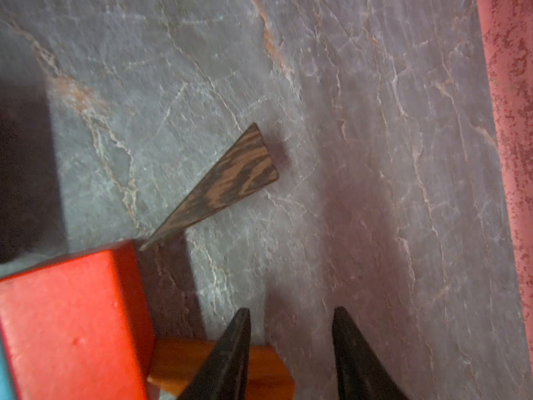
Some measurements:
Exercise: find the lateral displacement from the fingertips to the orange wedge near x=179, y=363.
Estimate: 4.4 centimetres left.
